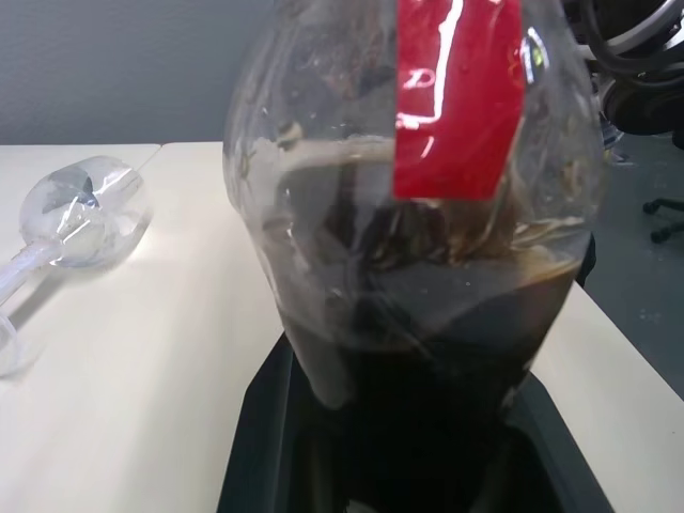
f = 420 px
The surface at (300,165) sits 112 millimetres from the camera.
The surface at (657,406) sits 203 millimetres from the camera.
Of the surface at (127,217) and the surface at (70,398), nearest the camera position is the surface at (70,398).
